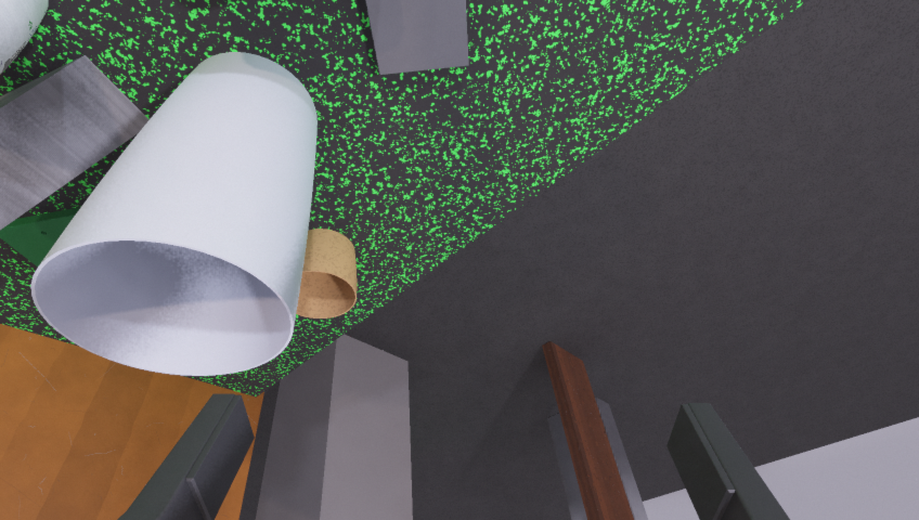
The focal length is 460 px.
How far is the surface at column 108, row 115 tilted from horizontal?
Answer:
Approx. 37 deg.
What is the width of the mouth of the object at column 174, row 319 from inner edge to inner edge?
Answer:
Approx. 117 millimeters.
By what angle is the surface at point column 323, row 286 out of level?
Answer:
Approx. 85 deg.
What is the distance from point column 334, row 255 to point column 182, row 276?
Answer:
Approx. 159 millimeters.
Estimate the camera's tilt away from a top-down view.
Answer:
Approx. 48 deg.
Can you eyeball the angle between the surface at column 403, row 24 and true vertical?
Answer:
Approx. 90 deg.
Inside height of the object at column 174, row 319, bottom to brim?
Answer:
Approx. 205 millimeters.
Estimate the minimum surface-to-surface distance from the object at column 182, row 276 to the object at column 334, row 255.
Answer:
Approx. 76 millimeters.
